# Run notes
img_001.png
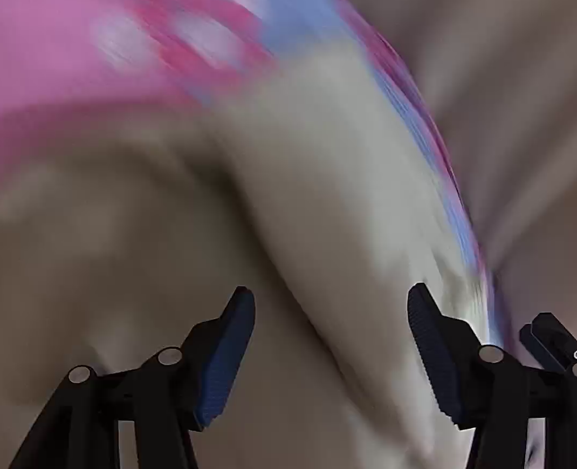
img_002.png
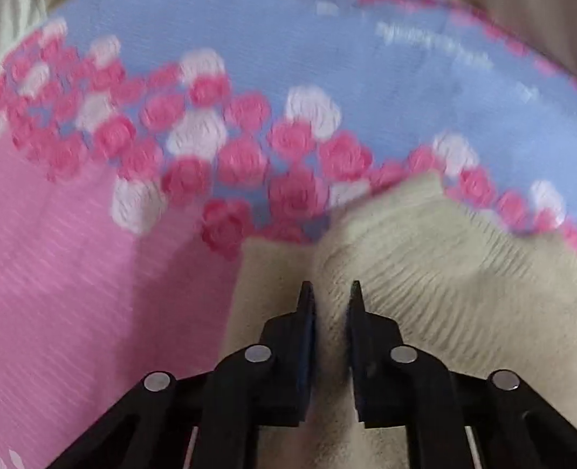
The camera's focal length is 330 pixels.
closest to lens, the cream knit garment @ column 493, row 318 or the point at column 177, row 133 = the cream knit garment @ column 493, row 318
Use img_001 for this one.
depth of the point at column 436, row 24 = 0.261 m
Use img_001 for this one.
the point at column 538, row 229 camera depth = 0.310 m
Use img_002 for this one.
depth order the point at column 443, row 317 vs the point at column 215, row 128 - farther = the point at column 215, row 128
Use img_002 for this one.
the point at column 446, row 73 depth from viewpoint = 0.219 m
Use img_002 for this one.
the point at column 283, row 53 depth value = 0.210 m
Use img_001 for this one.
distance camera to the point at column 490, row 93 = 0.276 m
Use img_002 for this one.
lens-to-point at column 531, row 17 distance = 0.232 m
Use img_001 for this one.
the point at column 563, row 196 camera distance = 0.268 m
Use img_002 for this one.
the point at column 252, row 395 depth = 0.068 m
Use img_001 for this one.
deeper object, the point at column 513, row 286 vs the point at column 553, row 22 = the point at column 513, row 286
